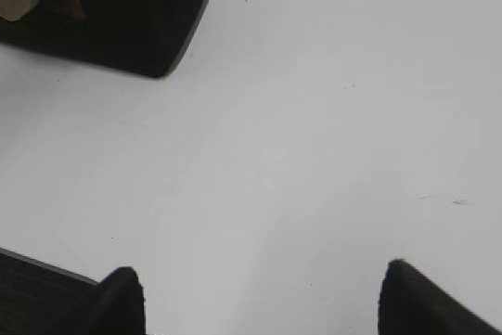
Prompt: How far ahead, along the approach direction, is the bag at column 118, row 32 from the gripper fingers?
Response: Roughly 12.7 in.

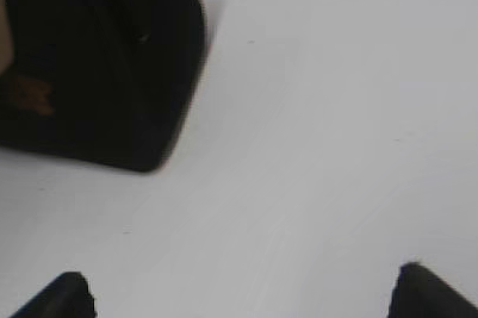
Prompt: How far ahead, along the approach direction, is the bag at column 105, row 60 from the gripper fingers?
Response: Roughly 10.7 in.

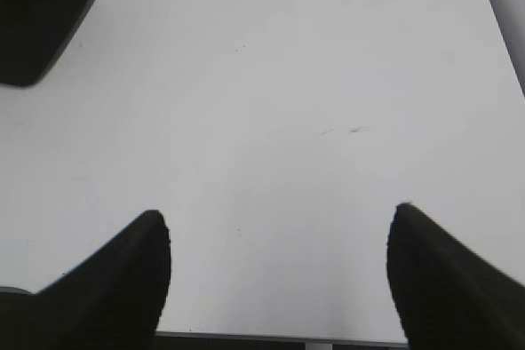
Prompt: How far ahead, along the approach direction, is the bag at column 41, row 13 from the gripper fingers?
Response: Roughly 12.0 in.

